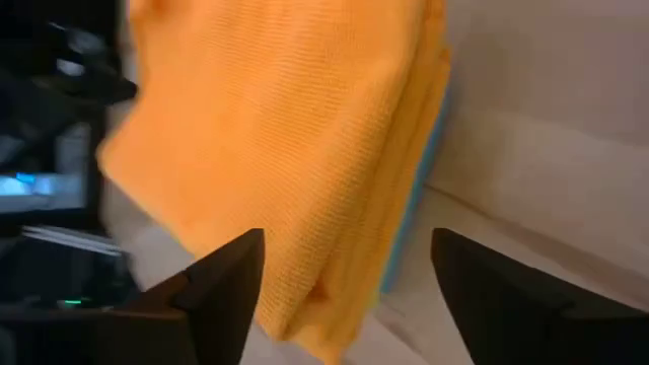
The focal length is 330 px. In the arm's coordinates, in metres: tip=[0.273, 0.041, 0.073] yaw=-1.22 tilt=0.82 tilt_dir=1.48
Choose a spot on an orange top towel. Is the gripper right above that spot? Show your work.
Orange top towel: at (284, 152)
Spot straight below the gripper: (454, 215)
Offset right in the image ≈ -0.043 m
Offset up in the image ≈ 0.031 m
Image right, in the arm's axes = (cos(yaw), sin(yaw)) = (cos(-1.22), sin(-1.22)) = (0.344, -0.939)
Image up, in the arm's axes = (-sin(yaw), cos(yaw)) = (0.939, 0.344)
Move = offset right × image right + offset up × image up = -0.043 × (0.344, -0.939) + 0.031 × (0.939, 0.344) = (0.014, 0.051) m
New position = tip + move = (0.273, 0.041) + (0.014, 0.051) = (0.287, 0.092) m
Distance to move = √(0.014² + 0.051²) = 0.053 m
Lined up (within 0.02 m)? 0.053 ≥ 0.02, so no
